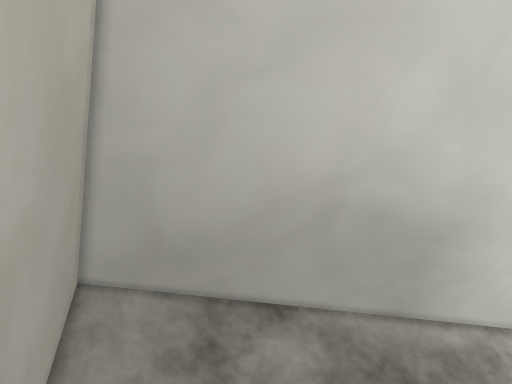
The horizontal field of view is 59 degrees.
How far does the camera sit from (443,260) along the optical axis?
5.338 feet

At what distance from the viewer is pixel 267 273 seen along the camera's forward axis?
157.2cm

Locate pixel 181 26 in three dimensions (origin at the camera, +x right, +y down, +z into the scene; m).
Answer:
(-0.179, -0.397, 1.076)

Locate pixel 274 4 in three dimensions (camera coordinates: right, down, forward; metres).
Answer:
(0.044, -0.447, 1.070)

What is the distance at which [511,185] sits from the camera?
146.1 centimetres

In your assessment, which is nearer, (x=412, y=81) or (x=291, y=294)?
(x=412, y=81)

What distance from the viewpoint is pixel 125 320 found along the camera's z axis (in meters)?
1.44

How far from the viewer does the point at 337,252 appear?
1.55 m

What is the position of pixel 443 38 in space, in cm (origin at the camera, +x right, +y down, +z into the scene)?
(48.5, -39.7, 116.0)

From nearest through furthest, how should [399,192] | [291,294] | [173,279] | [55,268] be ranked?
1. [55,268]
2. [399,192]
3. [173,279]
4. [291,294]

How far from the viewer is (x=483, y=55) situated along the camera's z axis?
1.20 m

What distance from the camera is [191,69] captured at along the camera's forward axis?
113.7 centimetres

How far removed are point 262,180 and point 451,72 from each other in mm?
602

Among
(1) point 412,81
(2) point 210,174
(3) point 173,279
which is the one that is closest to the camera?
(1) point 412,81

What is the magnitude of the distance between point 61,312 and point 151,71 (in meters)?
0.72

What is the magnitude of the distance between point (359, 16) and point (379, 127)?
32.3 cm

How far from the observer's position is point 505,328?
1899 mm

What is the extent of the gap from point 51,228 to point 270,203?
662 mm

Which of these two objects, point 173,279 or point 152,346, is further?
point 173,279

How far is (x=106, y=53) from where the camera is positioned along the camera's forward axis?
3.588 feet

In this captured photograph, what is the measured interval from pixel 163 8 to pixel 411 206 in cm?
96.3

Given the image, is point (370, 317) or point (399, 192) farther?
point (370, 317)

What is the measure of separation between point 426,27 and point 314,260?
2.666 ft
